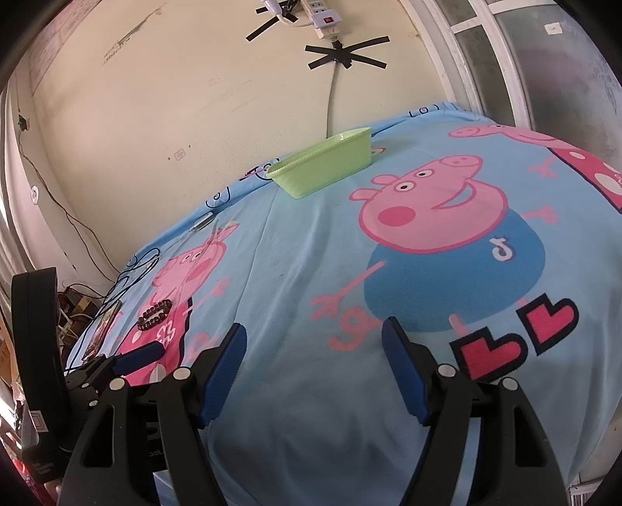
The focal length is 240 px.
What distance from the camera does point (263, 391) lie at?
12.0cm

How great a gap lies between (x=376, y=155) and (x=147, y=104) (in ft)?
2.11

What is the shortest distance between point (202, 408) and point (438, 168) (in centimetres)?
28.6

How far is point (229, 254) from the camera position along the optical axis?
0.955ft

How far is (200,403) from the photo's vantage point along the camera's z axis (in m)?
0.06

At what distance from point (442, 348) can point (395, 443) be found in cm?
5.0

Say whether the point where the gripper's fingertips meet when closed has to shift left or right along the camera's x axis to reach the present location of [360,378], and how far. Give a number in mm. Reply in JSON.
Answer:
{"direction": "right", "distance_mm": 22}

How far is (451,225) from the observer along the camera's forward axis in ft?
0.50

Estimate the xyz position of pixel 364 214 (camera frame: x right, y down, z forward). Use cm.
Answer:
(4.8, -4.7, 21.5)

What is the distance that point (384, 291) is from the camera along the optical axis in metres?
0.14

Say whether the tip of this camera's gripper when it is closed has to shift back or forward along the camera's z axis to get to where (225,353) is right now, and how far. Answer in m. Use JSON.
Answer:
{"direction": "back", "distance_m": 0.040}

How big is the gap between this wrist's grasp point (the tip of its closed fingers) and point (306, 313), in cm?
2.5

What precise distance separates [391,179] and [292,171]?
0.13 meters

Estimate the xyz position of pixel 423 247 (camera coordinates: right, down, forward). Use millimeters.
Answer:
(76, -12, 150)

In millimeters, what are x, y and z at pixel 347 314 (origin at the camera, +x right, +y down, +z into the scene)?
(21, 29, 140)

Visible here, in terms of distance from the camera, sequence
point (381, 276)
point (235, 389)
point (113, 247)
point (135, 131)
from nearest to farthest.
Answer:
point (235, 389) → point (381, 276) → point (135, 131) → point (113, 247)

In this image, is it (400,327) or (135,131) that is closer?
(400,327)

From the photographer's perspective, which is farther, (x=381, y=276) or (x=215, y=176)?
(x=215, y=176)

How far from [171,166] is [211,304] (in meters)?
0.56

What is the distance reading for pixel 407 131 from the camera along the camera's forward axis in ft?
1.37

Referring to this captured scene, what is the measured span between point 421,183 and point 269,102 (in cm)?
47.5

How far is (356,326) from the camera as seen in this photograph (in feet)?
0.43

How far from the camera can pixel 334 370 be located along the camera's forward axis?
0.378ft

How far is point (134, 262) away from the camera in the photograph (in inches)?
26.65

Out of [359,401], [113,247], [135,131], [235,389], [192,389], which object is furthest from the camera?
[113,247]

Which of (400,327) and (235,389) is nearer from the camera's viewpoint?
(400,327)

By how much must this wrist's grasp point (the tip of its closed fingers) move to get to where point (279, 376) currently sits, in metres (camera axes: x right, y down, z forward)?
(-0.020, 0.026, -0.005)
